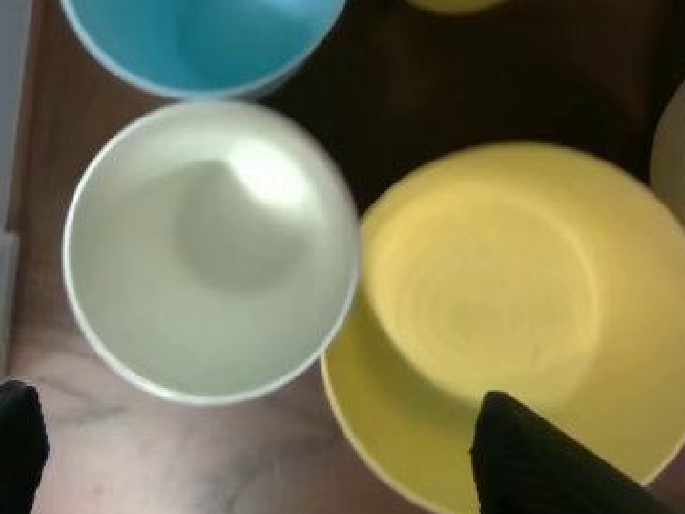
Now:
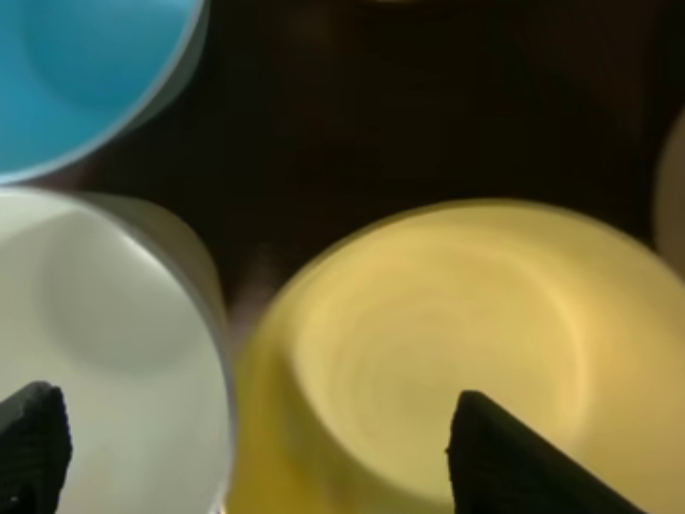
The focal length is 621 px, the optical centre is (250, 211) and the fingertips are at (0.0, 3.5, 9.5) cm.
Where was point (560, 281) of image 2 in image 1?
[577, 224]
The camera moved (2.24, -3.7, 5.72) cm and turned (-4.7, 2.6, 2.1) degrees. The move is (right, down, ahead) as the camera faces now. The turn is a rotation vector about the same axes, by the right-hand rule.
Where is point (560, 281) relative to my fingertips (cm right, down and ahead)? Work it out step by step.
In image 1: (577, 224)
Lens distortion: small
Corrected for the turn = (577, 224) rotated by (4.7, -2.6, -2.1) degrees = (542, 162)
Parallax in y = 162 - 281 = -119 px
Pixels from centre = 162 - 211 = -49 px
Depth = (focal length * move down - pixels from centre * move ahead) / parallax = (621 * (-3.7) - (-49) * 5.72) / (-119) = (-2297.7 - (-280.28)) / (-119) = -2017.42 / (-119) = 17.0 cm
Right of the camera = (x - centre x) * depth / focal length = (560 - 250) * 17.0 / 621 = 8.5 cm
Down from the camera = (y - centre y) * depth / focal length = (281 - 211) * 17.0 / 621 = 1.9 cm
Offset = (right, down, depth) - fingertips = (8.5, 1.9, 17.0) - (0.0, 3.5, 9.5) = (8.5, -1.6, 7.5) cm
Between the fingers? no
